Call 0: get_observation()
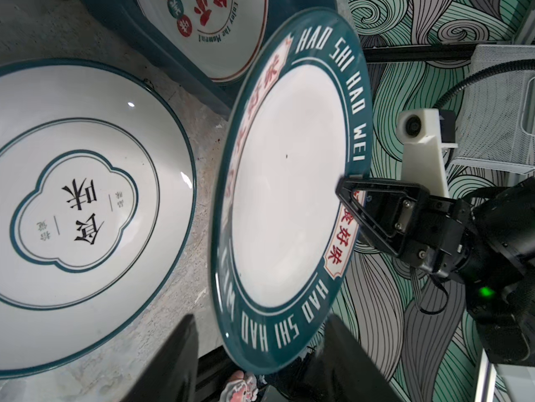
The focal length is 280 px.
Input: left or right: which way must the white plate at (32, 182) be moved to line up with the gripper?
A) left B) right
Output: B) right
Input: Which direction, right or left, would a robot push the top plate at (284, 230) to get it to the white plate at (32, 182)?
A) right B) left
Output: B) left
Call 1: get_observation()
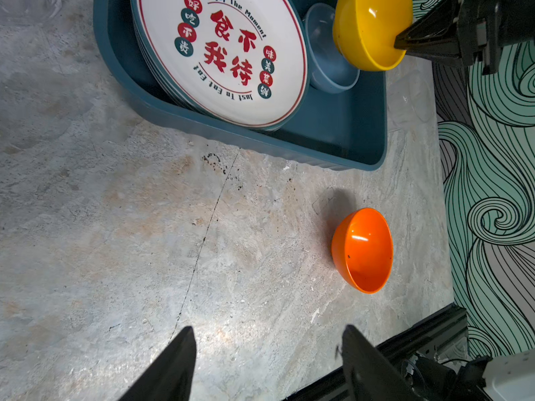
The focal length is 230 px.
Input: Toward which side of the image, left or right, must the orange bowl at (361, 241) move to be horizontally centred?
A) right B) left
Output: B) left
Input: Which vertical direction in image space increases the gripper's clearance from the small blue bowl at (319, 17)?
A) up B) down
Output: B) down
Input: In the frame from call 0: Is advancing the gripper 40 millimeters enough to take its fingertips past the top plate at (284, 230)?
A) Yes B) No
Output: B) No
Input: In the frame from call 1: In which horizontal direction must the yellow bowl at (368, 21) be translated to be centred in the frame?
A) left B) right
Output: A) left
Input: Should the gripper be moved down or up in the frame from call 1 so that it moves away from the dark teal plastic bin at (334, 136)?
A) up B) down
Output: B) down
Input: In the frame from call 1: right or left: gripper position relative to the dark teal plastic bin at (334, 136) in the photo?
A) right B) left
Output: B) left
